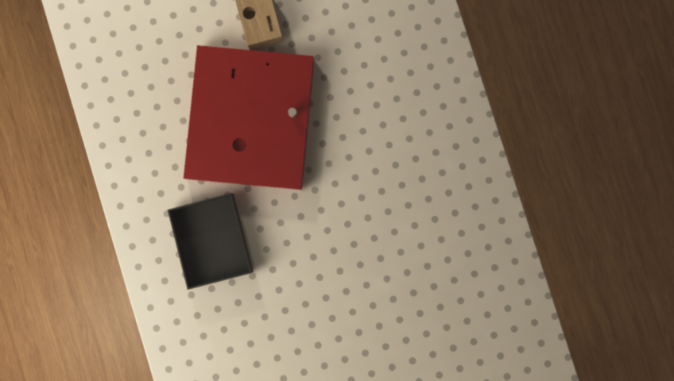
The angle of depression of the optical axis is 88°.
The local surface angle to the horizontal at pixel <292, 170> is 0°.
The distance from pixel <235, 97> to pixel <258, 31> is 10.9 cm.
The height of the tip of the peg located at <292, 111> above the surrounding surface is 1.5 cm.
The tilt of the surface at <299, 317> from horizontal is 0°.
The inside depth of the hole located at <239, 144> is 0.7 cm.
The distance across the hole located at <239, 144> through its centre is 2.2 cm.
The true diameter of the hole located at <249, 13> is 2.0 cm.
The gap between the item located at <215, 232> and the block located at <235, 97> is 1.5 cm.
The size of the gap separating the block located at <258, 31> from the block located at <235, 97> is 0.5 cm.
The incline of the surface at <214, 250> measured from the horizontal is 0°.
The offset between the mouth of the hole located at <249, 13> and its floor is 1.9 cm.
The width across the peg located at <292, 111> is 1.2 cm.
